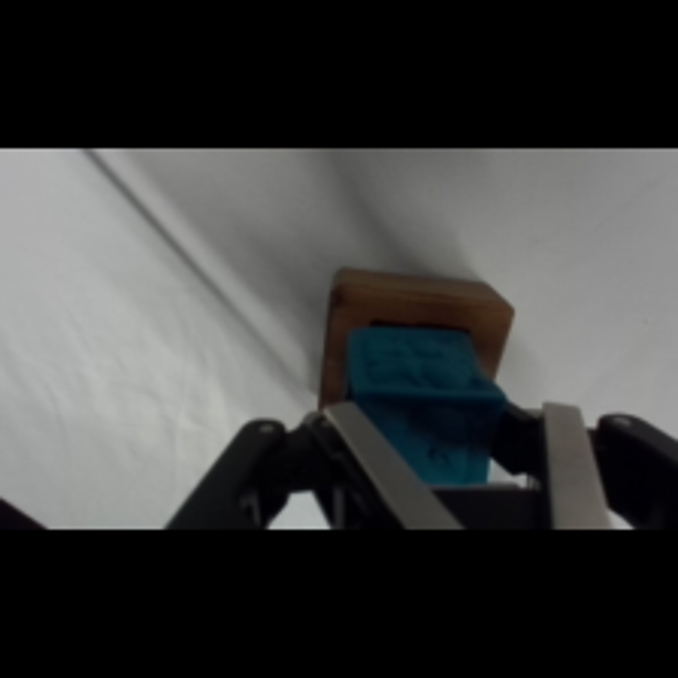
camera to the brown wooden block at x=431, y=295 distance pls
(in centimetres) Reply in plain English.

The distance from the camera to the brown wooden block at x=431, y=295 is 17.2 centimeters.

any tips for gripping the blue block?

grip it by opposite flat sides

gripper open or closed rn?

open, fingers apart

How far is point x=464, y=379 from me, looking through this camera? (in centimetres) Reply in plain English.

In camera coordinates, point x=464, y=379 has a depth of 13.1 centimeters.

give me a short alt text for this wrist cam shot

A robot gripper at a blue block, with a brown wooden piece behind it on a white surface.

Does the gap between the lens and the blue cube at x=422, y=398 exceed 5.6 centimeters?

yes

